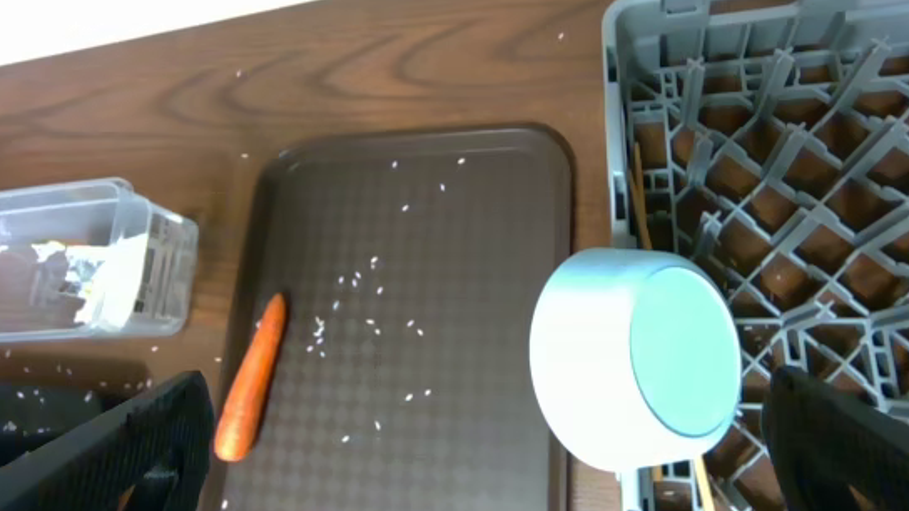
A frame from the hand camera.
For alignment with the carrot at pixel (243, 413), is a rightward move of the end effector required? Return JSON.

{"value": false}

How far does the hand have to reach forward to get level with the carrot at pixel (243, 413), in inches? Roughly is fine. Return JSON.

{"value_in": 10}

